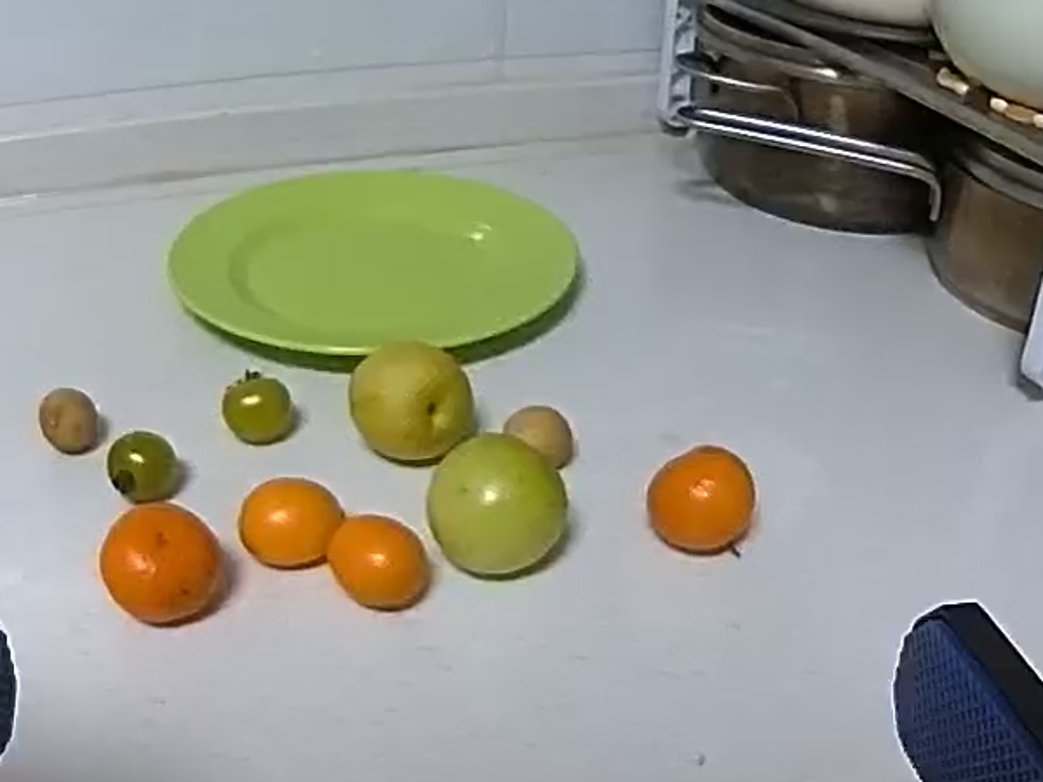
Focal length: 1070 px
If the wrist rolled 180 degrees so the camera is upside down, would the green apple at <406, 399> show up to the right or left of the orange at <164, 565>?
left
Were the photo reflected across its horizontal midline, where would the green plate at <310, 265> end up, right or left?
left
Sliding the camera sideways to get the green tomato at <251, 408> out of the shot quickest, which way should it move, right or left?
right
